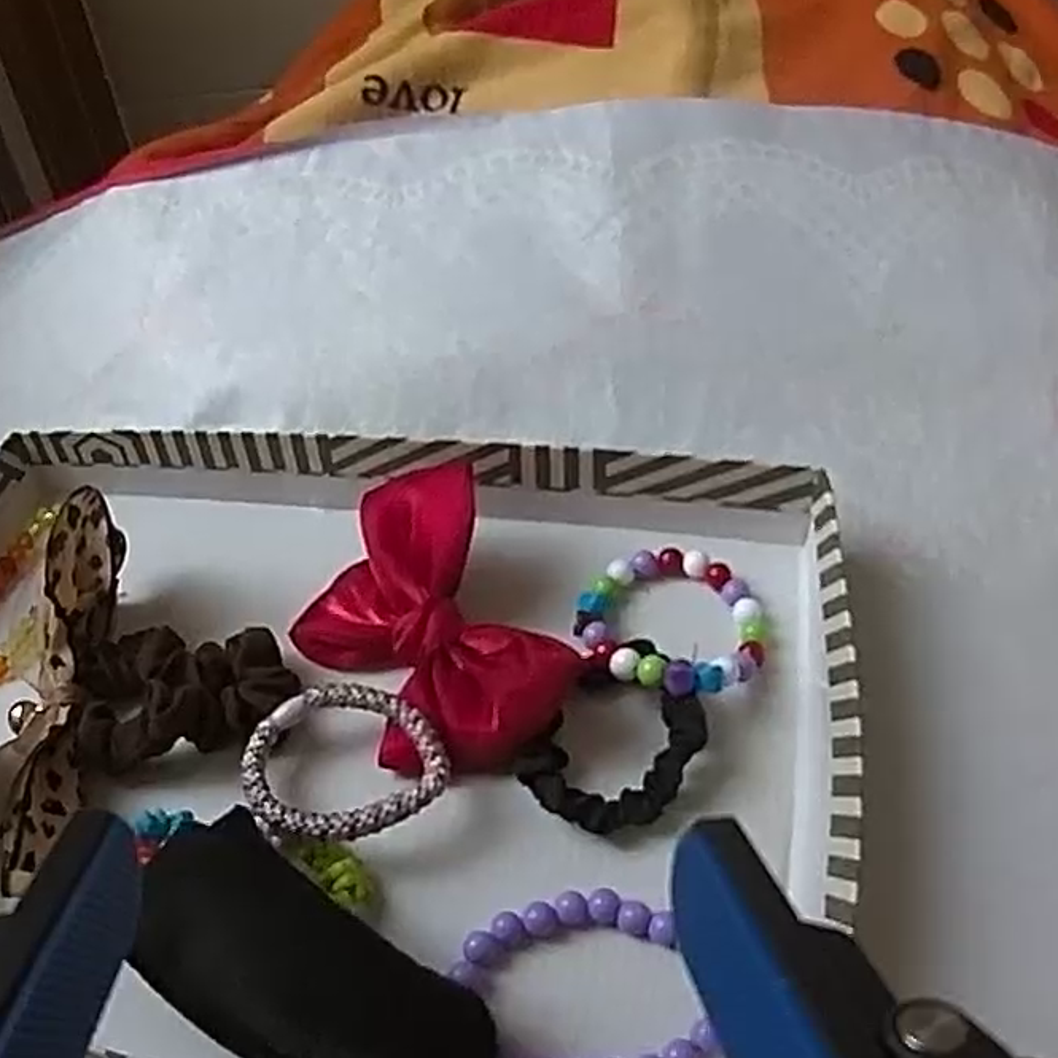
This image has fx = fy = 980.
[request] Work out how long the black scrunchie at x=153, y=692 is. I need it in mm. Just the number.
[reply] 71
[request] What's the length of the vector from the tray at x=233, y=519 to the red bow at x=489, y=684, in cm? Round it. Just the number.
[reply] 14
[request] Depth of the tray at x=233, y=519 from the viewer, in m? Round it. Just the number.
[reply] 0.38
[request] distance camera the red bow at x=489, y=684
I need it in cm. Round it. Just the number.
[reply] 29
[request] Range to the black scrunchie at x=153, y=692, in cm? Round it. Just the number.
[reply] 31
